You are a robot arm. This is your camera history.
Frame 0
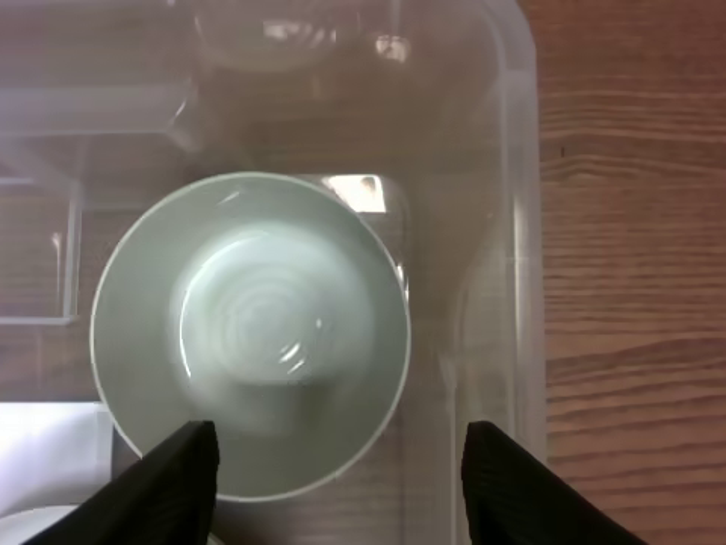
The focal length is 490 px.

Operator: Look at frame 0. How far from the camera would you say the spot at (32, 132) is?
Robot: 17.3 cm
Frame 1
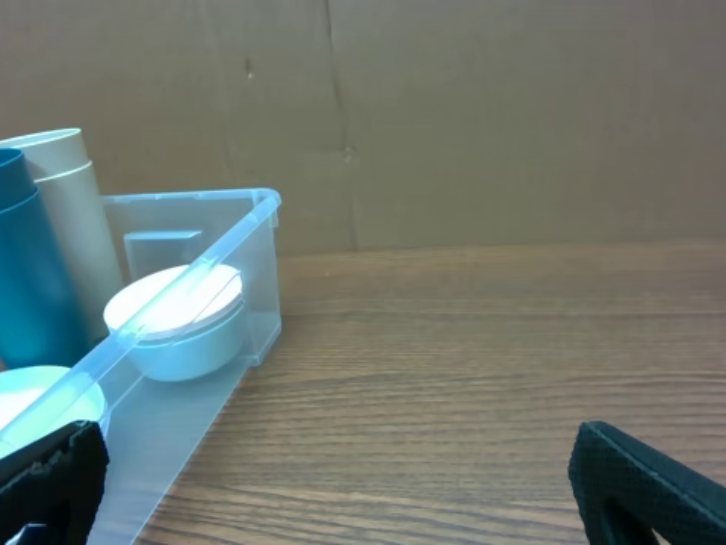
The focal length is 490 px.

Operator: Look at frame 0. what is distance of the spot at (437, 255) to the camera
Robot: 24.9 cm
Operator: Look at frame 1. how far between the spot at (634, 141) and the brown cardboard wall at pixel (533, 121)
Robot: 11.0 cm
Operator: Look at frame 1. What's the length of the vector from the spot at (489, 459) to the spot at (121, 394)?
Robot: 22.8 cm
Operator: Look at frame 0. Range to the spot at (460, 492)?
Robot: 23.9 cm
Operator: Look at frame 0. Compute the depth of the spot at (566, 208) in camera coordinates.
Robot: 25.2 cm
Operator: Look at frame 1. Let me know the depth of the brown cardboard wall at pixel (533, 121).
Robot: 55.3 cm
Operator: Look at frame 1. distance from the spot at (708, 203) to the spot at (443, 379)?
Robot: 40.0 cm
